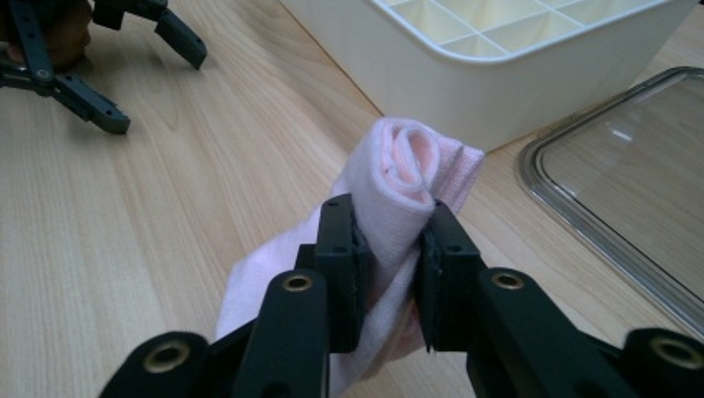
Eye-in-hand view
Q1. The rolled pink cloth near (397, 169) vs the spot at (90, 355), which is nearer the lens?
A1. The rolled pink cloth near (397, 169).

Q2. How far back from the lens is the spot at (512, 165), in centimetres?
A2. 22.1 centimetres.

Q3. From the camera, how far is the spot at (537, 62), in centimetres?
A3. 17.0 centimetres.

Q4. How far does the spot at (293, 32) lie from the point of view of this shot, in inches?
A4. 12.6 inches.

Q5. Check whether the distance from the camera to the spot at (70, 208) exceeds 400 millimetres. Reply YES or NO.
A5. NO.

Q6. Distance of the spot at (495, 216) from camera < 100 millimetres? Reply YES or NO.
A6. NO.

